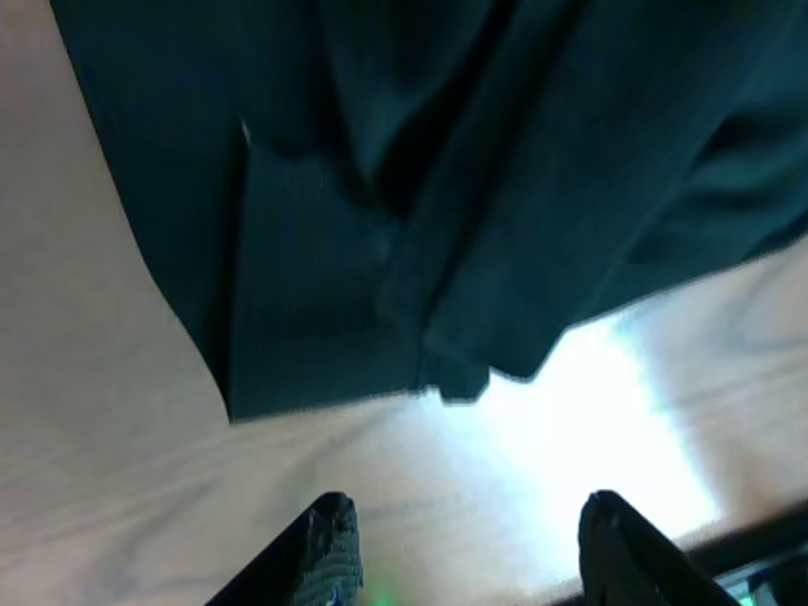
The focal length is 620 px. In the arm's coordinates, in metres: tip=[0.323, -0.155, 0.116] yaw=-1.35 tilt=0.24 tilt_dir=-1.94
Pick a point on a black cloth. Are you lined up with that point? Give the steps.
Black cloth: pixel (442, 150)
Spot straight below the gripper: (390, 191)
Error right in the picture: about 0.012 m
Error up in the picture: about 0.024 m
Picture right, in the arm's axes = (cos(yaw), sin(yaw)) = (cos(-1.35), sin(-1.35)) = (0.219, -0.976)
Picture up, in the arm's axes = (-sin(yaw), cos(yaw)) = (0.976, 0.219)
Move = error right * picture right + error up * picture up = 0.012 * (0.219, -0.976) + 0.024 * (0.976, 0.219) = (0.026, -0.006) m
Target = tip + move = (0.323, -0.155) + (0.026, -0.006) = (0.349, -0.161) m
Length of the move = sqrt(0.026^2 + (-0.006)^2) = 0.027 m
Lined up (within 0.02 m)? 0.027 >= 0.02, so no
